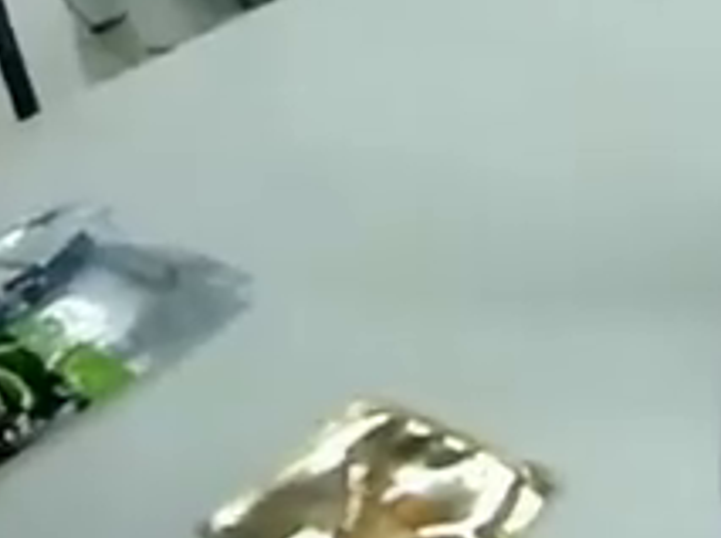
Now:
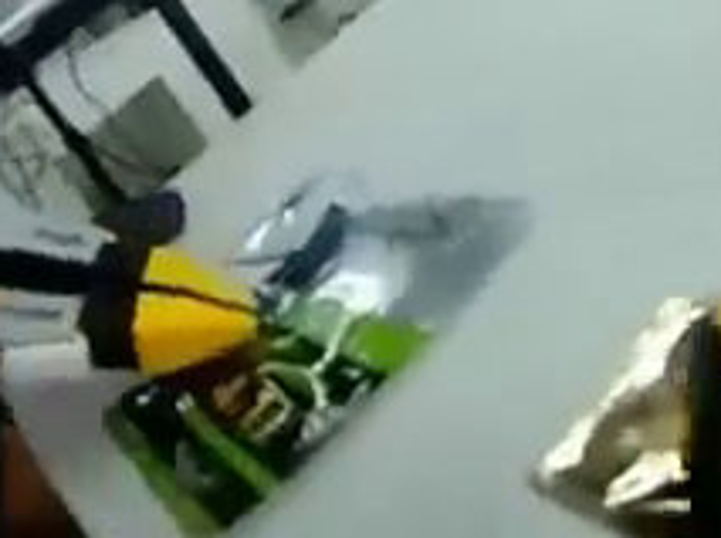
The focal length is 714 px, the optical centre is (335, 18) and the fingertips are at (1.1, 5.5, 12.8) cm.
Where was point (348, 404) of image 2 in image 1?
[51, 420]
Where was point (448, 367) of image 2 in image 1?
[147, 410]
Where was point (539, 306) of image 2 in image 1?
[240, 376]
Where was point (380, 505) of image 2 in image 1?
[63, 519]
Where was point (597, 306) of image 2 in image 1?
[290, 389]
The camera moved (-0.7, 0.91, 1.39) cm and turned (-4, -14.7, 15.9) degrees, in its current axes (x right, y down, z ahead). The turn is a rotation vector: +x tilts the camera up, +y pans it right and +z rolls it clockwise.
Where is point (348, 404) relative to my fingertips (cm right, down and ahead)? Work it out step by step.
In image 1: (51, 420)
Lens distortion: too large to triangulate
Depth by eye ≈ 19.1 cm
Right of the camera ≈ 0.4 cm
Down from the camera ≈ 11.6 cm
Offset = (right, down, depth) - fingertips = (0.4, 11.6, 19.1) - (1.1, 5.5, 12.8) = (-0.7, 6.1, 6.3) cm
If I closed now, would that point be between the fingertips? no
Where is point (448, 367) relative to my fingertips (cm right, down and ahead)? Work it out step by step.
In image 1: (147, 410)
Lens distortion: too large to triangulate
Depth by eye ≈ 18.5 cm
Right of the camera ≈ 3.3 cm
Down from the camera ≈ 10.0 cm
Offset = (right, down, depth) - fingertips = (3.3, 10.0, 18.5) - (1.1, 5.5, 12.8) = (2.2, 4.5, 5.7) cm
If I closed now, would that point be between the fingertips? no
